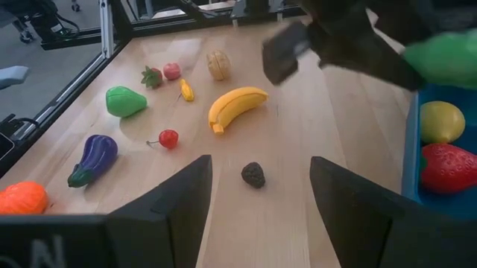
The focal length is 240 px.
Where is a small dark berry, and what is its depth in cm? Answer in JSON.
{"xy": [252, 171], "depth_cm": 25.7}
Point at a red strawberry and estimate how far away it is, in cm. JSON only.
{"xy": [449, 172], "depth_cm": 20.0}
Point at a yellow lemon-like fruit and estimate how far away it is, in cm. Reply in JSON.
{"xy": [443, 121], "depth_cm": 23.4}
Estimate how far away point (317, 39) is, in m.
0.194
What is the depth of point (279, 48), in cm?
18.0
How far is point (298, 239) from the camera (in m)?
0.219
